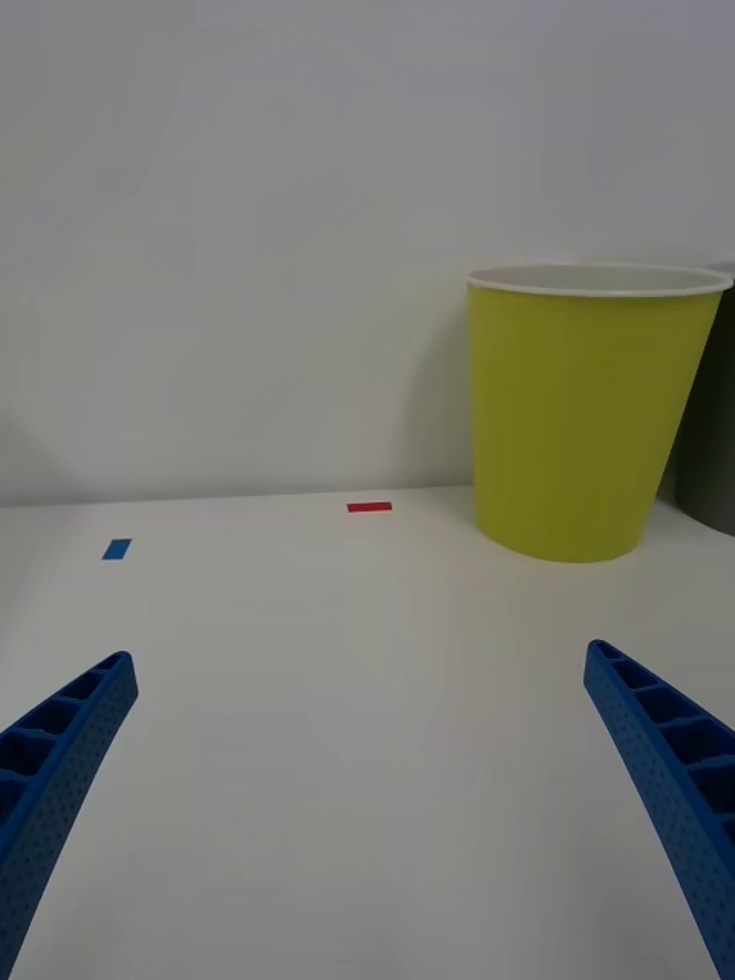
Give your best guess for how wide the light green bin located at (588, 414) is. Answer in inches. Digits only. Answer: 6.6
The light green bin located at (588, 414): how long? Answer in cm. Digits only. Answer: 28.1
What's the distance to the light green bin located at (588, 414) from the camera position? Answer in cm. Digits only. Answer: 45.0
